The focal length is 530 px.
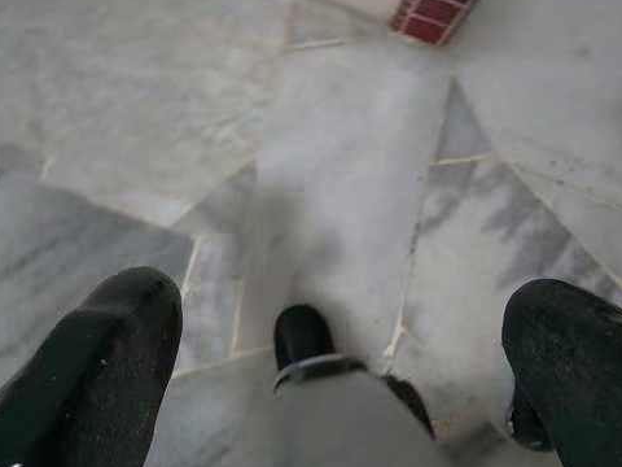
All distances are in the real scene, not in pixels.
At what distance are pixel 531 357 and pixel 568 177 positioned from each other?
65.7cm

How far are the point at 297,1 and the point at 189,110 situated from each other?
19.2 cm

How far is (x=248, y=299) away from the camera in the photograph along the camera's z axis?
0.644 meters

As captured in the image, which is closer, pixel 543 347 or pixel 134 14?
pixel 543 347

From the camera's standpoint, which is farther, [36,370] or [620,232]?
[620,232]

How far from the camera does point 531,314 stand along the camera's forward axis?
0.092 metres

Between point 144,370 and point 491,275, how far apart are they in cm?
63.4

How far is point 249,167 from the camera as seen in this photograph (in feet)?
2.145

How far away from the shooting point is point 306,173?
2.154ft

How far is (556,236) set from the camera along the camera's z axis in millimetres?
670

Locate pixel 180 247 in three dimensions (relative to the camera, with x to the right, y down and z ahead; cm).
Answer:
(-16.0, 1.7, 64.4)

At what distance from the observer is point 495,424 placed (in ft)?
2.137

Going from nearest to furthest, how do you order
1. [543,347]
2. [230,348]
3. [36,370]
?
[36,370]
[543,347]
[230,348]

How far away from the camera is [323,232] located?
0.653 meters

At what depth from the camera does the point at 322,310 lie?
2.125ft

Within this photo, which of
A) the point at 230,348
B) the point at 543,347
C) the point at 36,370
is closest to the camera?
the point at 36,370

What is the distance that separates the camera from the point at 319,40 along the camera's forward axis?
2.182 feet

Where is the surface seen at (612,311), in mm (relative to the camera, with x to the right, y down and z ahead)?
(45, 12, 79)

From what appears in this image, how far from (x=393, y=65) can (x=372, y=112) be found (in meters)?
0.065

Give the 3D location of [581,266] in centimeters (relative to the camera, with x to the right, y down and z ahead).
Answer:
(34.5, 4.3, 67.0)

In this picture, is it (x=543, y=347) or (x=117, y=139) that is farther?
(x=117, y=139)

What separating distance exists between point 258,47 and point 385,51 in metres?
0.159

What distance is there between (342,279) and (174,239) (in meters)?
0.213
